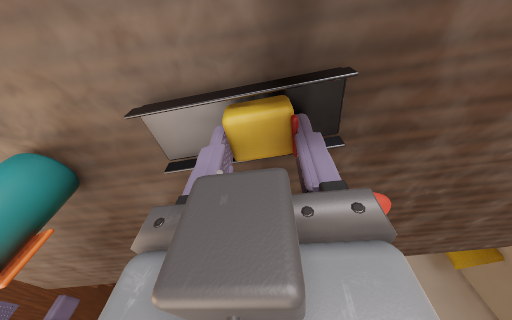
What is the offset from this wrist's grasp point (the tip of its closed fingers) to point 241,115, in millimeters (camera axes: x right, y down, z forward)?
(-16, -10, -25)

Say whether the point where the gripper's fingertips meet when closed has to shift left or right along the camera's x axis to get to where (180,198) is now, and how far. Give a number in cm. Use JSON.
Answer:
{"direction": "left", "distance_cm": 4.5}

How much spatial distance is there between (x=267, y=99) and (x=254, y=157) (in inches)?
1.91

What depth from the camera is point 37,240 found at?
171mm

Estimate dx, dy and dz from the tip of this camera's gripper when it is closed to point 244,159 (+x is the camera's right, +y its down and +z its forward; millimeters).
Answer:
(-15, 22, -1)

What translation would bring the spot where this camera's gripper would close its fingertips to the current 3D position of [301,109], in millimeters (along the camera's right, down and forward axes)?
(35, -22, 2)

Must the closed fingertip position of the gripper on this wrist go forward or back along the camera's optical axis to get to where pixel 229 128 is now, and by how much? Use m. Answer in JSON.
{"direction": "back", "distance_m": 0.022}

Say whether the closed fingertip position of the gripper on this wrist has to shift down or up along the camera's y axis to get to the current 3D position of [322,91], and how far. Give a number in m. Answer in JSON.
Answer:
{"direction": "up", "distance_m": 0.034}

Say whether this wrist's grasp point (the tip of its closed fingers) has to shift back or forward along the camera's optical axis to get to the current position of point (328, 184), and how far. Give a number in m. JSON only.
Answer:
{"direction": "back", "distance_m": 0.072}

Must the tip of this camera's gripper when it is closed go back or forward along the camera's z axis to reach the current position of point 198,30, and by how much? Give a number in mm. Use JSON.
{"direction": "back", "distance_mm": 25}

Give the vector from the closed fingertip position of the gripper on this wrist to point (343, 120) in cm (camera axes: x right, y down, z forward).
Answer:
(8.4, -1.7, 2.6)

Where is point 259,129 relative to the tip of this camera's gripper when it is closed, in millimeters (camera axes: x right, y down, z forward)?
(-2, 0, -21)

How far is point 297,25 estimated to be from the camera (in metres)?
0.13

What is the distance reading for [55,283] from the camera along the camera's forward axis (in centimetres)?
48.1

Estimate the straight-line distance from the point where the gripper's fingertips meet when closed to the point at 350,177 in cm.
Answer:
15.2

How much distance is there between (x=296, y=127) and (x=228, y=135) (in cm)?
5.2

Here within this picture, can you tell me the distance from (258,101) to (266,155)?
44 millimetres

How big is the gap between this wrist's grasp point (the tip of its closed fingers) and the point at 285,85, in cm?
4.4

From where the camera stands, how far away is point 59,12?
123 millimetres

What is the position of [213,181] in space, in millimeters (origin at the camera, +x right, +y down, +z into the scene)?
(-13, 7, 57)
